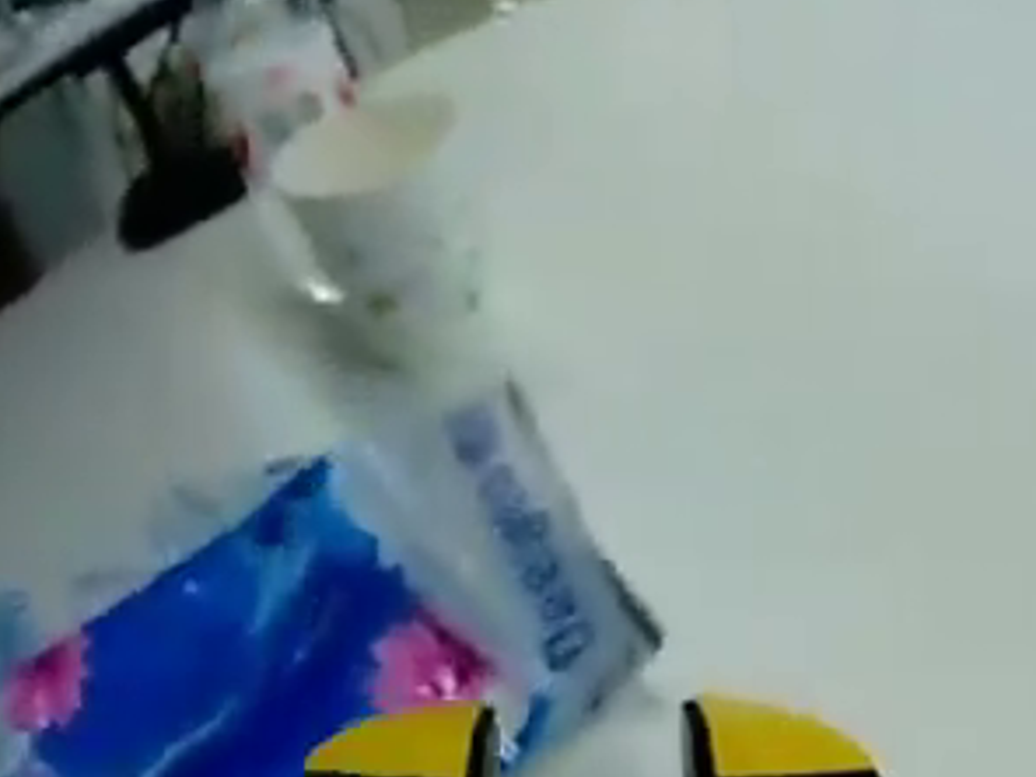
Input: Grasp planning: width of the cup near column 369, row 190, in centimetres?
Output: Roughly 5.2 centimeters
